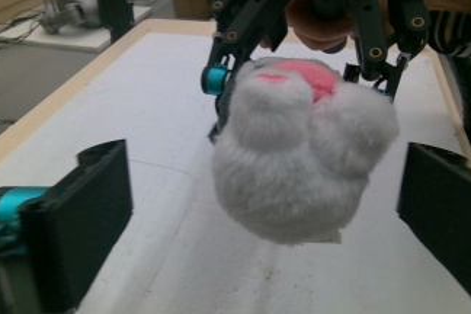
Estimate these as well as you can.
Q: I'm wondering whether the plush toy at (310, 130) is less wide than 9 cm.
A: yes
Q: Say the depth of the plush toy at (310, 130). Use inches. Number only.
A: 3.4
